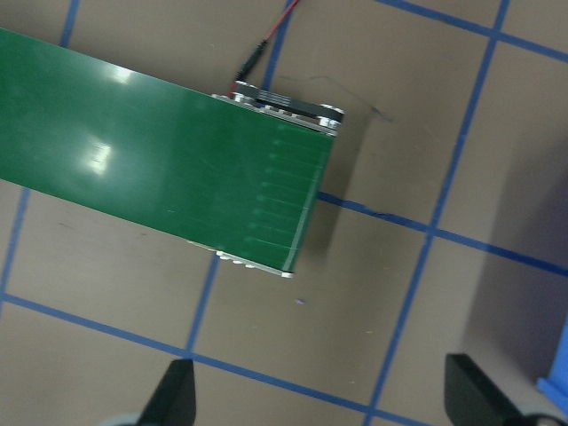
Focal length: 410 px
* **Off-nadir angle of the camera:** 5 degrees
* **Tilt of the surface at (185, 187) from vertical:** 88 degrees
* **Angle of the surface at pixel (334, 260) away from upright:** 90 degrees
